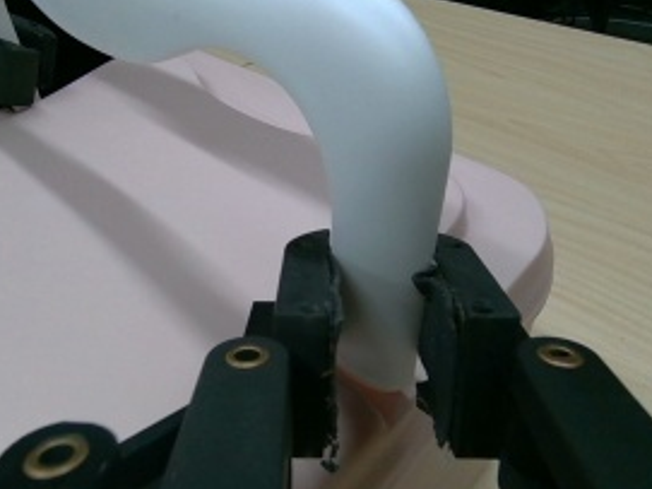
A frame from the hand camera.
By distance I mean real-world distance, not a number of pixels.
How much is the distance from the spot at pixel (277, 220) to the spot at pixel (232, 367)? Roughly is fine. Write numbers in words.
four inches
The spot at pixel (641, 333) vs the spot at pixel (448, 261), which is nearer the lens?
the spot at pixel (448, 261)
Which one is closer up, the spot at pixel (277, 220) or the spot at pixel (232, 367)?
the spot at pixel (232, 367)
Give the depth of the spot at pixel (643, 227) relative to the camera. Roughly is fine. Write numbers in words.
thirteen inches
